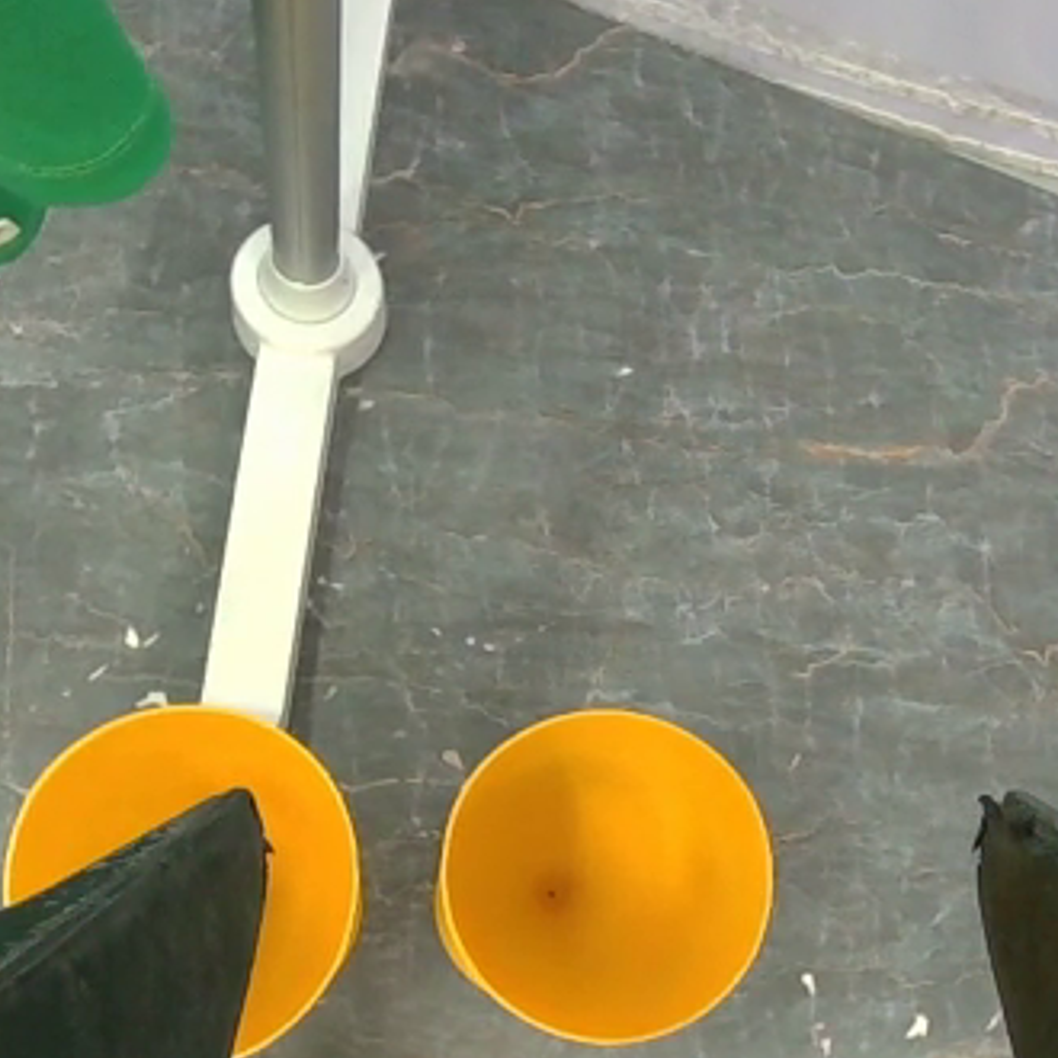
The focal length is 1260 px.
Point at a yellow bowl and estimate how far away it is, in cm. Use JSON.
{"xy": [607, 864], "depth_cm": 40.3}
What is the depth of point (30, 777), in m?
0.447
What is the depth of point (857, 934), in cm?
49.1
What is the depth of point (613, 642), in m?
0.496
